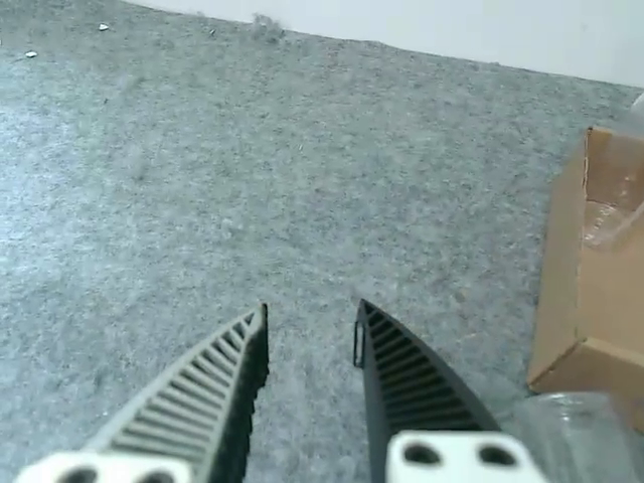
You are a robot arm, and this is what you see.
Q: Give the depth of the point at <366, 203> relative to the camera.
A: 30.1 cm
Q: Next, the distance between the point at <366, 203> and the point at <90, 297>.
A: 17.5 cm
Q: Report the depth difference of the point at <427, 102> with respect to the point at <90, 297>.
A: 11.4 cm
